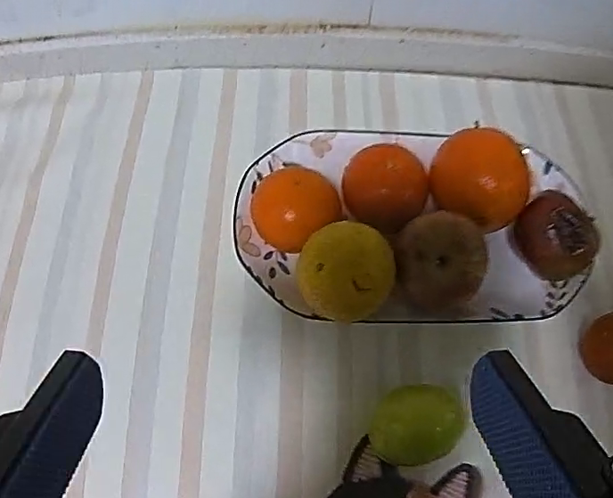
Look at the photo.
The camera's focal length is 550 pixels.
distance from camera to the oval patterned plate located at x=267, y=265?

383 millimeters

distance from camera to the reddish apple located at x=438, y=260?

333 millimeters

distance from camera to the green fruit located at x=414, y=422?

307 millimeters

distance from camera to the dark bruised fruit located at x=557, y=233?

346 millimeters

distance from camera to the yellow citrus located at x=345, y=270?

320 millimeters

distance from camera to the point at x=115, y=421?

346 millimeters

